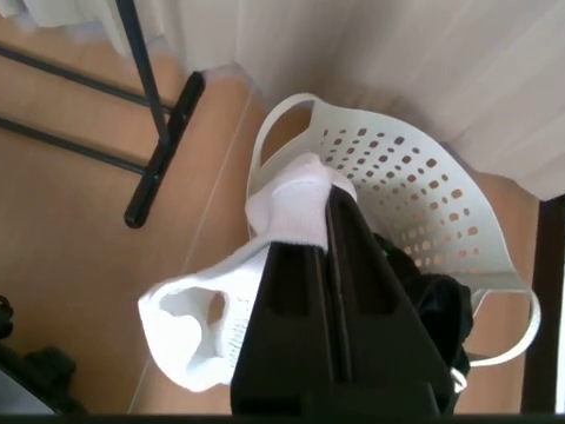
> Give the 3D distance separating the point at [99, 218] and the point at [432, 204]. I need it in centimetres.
68.7 centimetres
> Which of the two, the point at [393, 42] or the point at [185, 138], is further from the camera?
the point at [185, 138]
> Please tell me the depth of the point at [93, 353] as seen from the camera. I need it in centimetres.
75.2 centimetres
